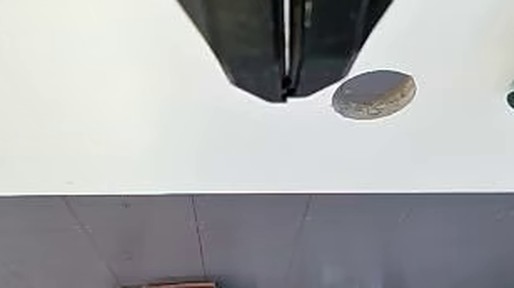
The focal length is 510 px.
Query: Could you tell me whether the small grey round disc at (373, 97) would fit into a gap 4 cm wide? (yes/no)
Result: No
